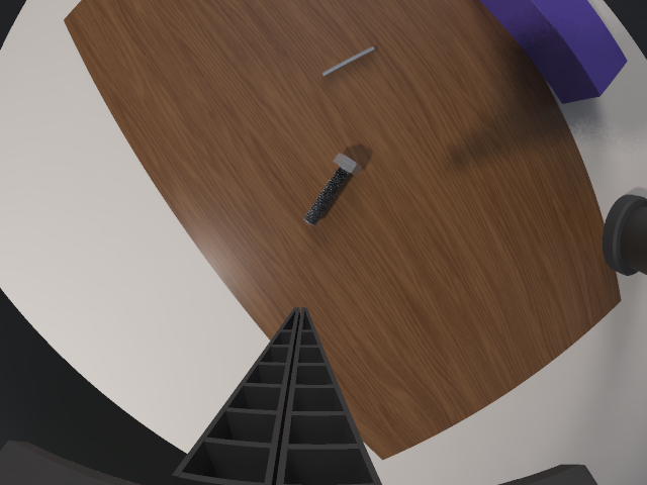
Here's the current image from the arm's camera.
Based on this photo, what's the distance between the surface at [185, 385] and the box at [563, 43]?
About 48.4 centimetres.
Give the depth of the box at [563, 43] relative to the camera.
About 17.5 centimetres.
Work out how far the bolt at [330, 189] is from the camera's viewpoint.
About 24.8 centimetres.
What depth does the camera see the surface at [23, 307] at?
About 30.6 centimetres.
